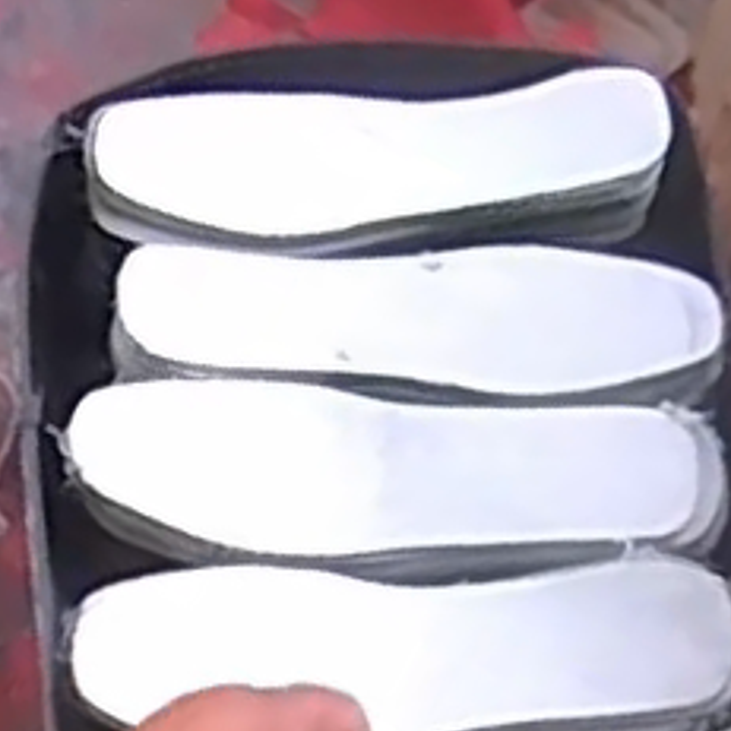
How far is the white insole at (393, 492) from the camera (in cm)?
65.6
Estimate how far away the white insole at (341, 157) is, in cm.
70.7
